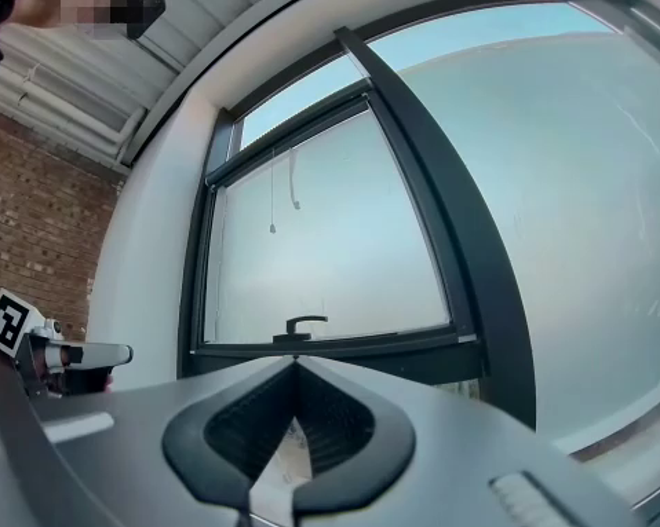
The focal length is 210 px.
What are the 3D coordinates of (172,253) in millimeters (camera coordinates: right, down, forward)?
(-618, -34, 680)

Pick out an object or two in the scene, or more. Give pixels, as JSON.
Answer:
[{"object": "brick wall", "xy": [3, 226]}]

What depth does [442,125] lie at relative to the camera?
516 mm

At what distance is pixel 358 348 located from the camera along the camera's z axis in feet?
1.363

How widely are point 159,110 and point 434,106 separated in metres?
1.769

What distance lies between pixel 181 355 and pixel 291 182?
75.7 centimetres

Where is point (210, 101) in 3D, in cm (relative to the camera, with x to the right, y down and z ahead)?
(-75.9, -108.8, 100.4)

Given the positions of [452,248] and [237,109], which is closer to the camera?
[452,248]

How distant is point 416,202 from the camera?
453mm

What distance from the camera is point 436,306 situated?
0.438 metres

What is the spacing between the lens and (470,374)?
0.314 metres

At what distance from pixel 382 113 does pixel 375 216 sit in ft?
1.046

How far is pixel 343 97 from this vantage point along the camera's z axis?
23.32 inches

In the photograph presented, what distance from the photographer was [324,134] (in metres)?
0.714

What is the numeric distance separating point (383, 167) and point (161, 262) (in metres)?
0.846

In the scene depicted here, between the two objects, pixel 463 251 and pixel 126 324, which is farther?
pixel 126 324

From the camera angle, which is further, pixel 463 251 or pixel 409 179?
pixel 409 179

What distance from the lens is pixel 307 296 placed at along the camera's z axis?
57.4 centimetres
